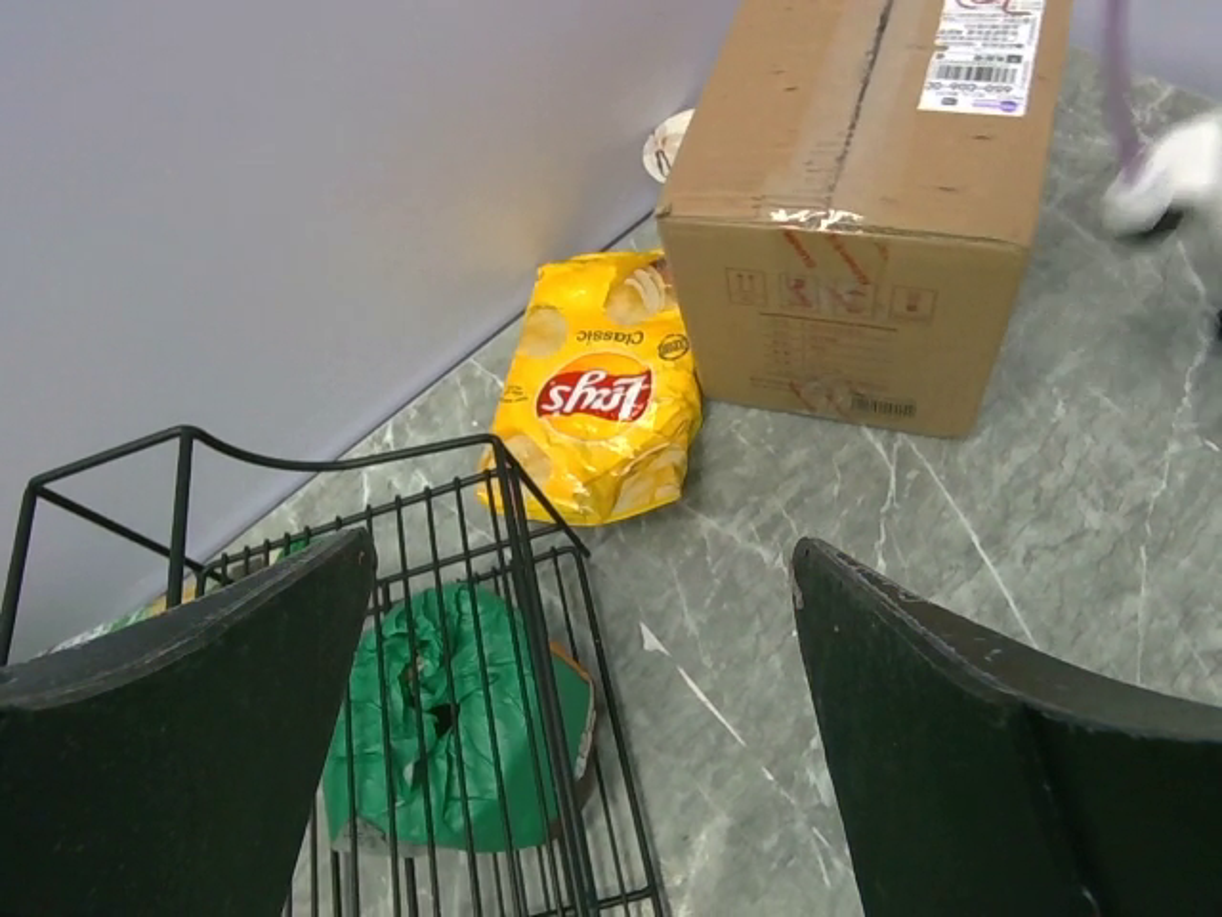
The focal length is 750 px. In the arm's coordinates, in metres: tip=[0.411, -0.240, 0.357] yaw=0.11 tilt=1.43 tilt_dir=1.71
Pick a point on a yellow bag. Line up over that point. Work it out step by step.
Yellow bag: at (600, 402)
Where the gripper would land: (735, 791)
Offset right in the image ≈ -0.074 m
Offset up in the image ≈ 0.258 m
Image right, in the arm's axes = (cos(yaw), sin(yaw)) = (cos(0.11), sin(0.11)) = (0.994, 0.110)
Image up, in the arm's axes = (-sin(yaw), cos(yaw)) = (-0.110, 0.994)
Move = offset right * image right + offset up * image up = -0.074 * (0.994, 0.110) + 0.258 * (-0.110, 0.994) = (-0.102, 0.248) m
New position = tip + move = (0.411, -0.240) + (-0.102, 0.248) = (0.309, 0.008) m
Distance to move = sqrt((-0.102)^2 + 0.248^2) = 0.268 m
Already lined up (within 0.02 m)? 0.268 >= 0.02, so no
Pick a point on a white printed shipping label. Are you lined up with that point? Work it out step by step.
White printed shipping label: at (982, 67)
Where the gripper would land: (735, 791)
Offset right in the image ≈ 0.172 m
Offset up in the image ≈ 0.321 m
Image right, in the arm's axes = (cos(yaw), sin(yaw)) = (cos(0.11), sin(0.11)) = (0.994, 0.110)
Image up, in the arm's axes = (-sin(yaw), cos(yaw)) = (-0.110, 0.994)
Move = offset right * image right + offset up * image up = 0.172 * (0.994, 0.110) + 0.321 * (-0.110, 0.994) = (0.136, 0.338) m
New position = tip + move = (0.411, -0.240) + (0.136, 0.338) = (0.547, 0.098) m
Distance to move = sqrt(0.136^2 + 0.338^2) = 0.364 m
Lined up (within 0.02 m)? 0.364 >= 0.02, so no
